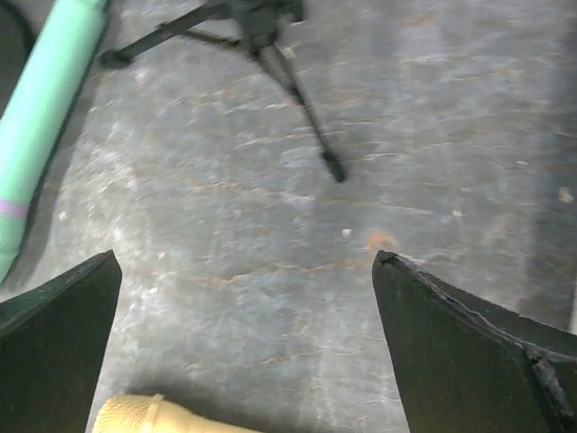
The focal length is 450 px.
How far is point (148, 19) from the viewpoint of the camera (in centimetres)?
29.7

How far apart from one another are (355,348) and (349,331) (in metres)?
0.012

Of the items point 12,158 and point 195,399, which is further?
point 195,399

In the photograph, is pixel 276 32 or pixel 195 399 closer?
pixel 276 32

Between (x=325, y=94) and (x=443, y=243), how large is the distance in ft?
0.408

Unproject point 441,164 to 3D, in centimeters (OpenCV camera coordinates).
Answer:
(9.9, -3.4, 30.4)

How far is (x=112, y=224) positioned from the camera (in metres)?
0.294

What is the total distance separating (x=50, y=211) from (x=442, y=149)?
26.5cm

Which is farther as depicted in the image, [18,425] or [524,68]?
[524,68]

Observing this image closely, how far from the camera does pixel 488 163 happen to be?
306 millimetres

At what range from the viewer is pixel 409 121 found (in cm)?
30.4

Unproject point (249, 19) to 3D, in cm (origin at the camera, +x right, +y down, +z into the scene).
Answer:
(-1.9, -9.4, 21.3)

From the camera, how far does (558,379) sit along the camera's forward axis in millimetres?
65

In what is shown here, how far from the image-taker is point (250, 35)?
21.7 centimetres

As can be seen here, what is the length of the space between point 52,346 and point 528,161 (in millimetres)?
303

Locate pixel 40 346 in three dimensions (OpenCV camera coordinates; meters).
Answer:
(-0.052, 0.027, 0.091)

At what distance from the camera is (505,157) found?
306 mm

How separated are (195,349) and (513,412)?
0.248 meters

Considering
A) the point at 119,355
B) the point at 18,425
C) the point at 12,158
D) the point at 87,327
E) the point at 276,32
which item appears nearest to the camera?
the point at 18,425

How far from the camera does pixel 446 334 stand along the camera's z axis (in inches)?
3.90

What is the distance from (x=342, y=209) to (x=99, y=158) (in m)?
0.166

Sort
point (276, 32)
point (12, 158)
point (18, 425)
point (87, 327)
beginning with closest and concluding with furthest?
point (18, 425)
point (87, 327)
point (276, 32)
point (12, 158)

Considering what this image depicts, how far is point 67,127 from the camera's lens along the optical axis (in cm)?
29.4
